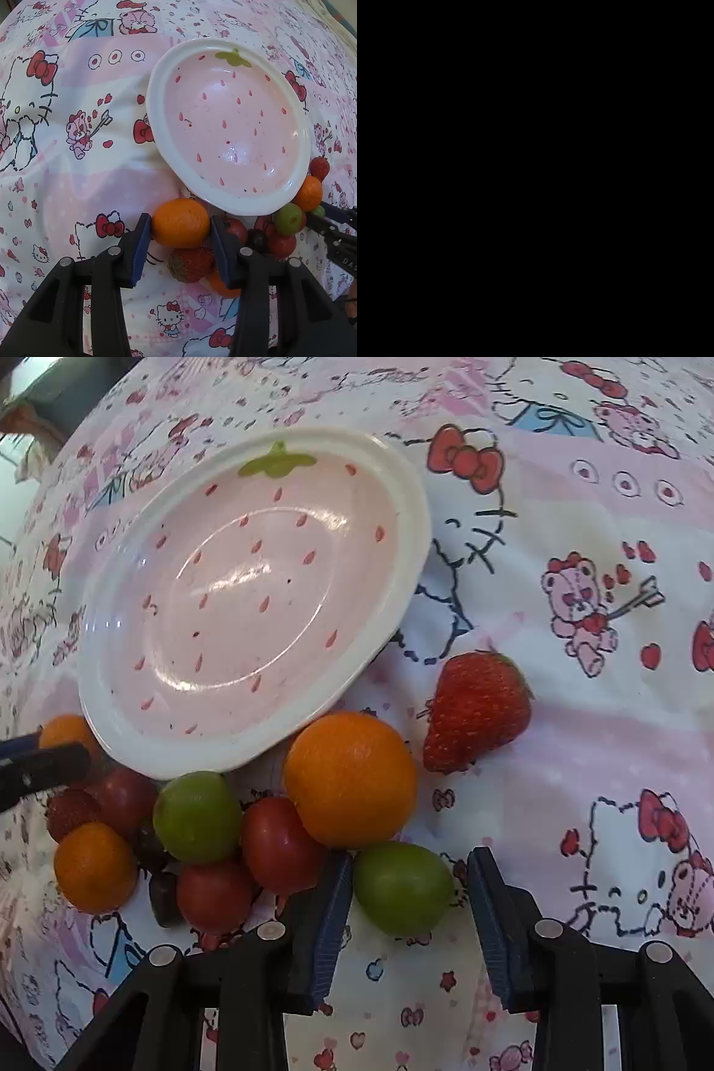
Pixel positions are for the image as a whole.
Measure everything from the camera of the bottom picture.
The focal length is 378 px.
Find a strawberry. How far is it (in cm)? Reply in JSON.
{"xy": [474, 712], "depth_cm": 10.7}
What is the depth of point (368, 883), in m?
0.103
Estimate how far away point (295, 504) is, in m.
0.161
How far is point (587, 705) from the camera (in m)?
0.124
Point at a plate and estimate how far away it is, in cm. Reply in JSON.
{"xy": [414, 523], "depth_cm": 12.9}
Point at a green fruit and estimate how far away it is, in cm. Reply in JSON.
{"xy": [404, 887], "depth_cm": 10.0}
